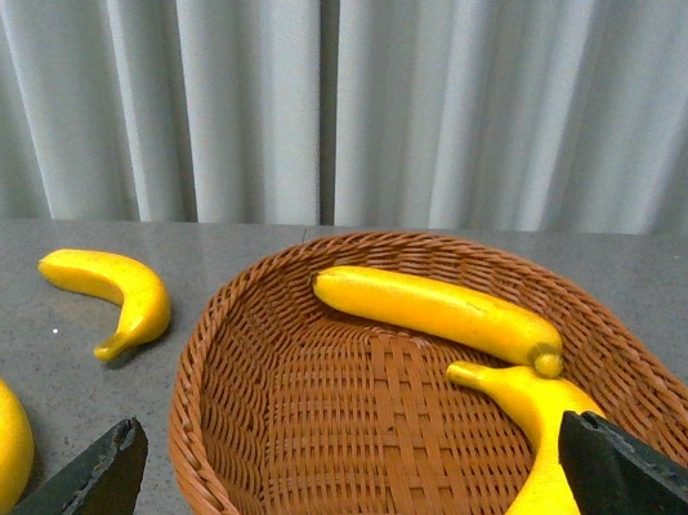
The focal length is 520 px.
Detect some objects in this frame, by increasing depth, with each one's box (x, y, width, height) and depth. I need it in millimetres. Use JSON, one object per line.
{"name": "yellow banana", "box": [313, 265, 250, 112], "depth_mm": 325}
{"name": "yellow banana", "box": [39, 248, 132, 114], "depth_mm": 413}

